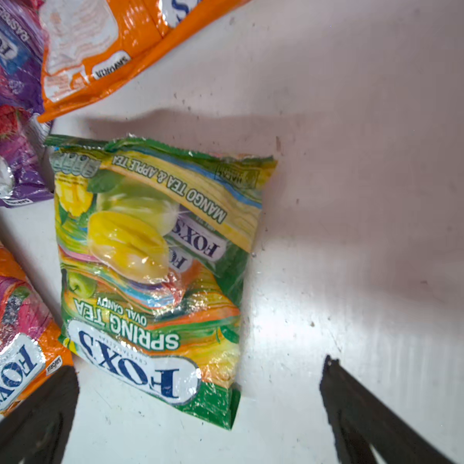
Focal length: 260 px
- Assuming the crinkly orange candy packet at (110, 37) stays put, should the yellow-green snack packet at (159, 208) be carried down or up in the picture to reach it?
- Up
- Should the robot move its gripper left or right to line up with the yellow-green snack packet at (159, 208)?
- Left
- Which way should the gripper move sideways to line up with the crinkly orange candy packet at (110, 37), left or right?
- Left
